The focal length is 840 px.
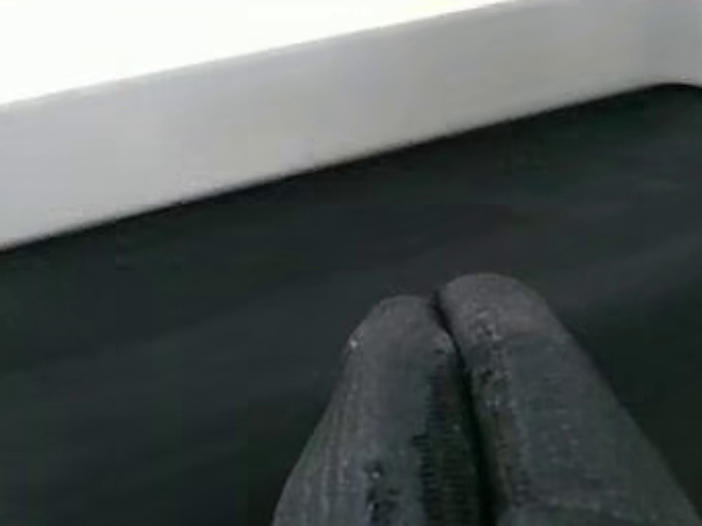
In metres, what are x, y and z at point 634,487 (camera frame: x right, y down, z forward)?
(0.020, 0.016, 0.057)

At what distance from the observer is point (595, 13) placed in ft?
0.64

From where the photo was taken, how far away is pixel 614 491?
56 mm

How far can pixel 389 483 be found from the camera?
57mm

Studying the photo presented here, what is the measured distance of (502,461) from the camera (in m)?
0.06

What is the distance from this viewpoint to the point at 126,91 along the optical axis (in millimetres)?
148

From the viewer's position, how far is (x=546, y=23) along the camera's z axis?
0.631 feet

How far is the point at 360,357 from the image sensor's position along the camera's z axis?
0.08 meters

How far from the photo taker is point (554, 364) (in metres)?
0.07

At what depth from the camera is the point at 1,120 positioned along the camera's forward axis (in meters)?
0.14

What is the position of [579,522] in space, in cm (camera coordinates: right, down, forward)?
(1.5, 1.7, 5.4)

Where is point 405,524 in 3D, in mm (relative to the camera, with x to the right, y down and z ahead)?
(4, 17, 54)
